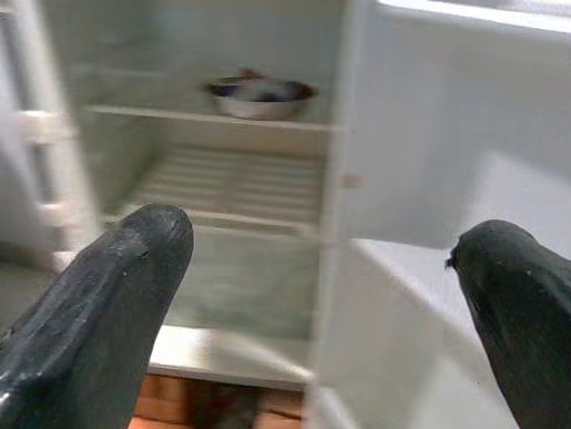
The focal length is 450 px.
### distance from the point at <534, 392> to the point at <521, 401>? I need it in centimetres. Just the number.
0.5

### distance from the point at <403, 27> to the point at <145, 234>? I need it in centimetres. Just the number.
29.4

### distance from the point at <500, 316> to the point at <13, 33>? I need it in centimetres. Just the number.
57.3

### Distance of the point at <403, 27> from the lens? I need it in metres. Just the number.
0.317

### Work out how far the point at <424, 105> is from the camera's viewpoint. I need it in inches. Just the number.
13.9

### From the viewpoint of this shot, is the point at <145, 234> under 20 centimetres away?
Yes

